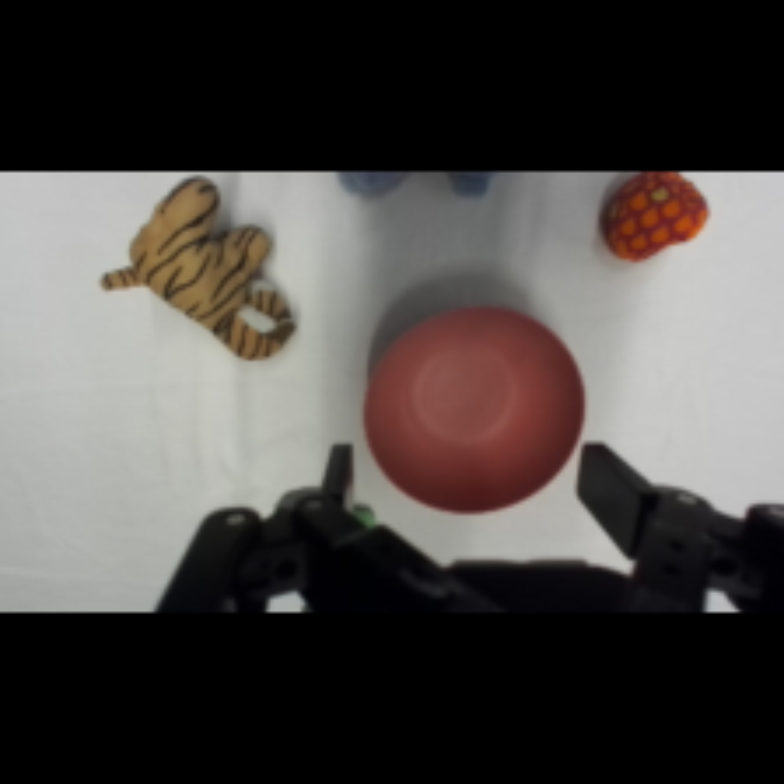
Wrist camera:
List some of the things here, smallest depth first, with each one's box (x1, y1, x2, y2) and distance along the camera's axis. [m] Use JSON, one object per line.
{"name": "tiger plush toy", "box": [102, 178, 294, 360], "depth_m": 0.293}
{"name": "orange patterned plush toy", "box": [602, 172, 710, 262], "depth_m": 0.299}
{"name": "red bowl", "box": [364, 308, 584, 514], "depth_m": 0.390}

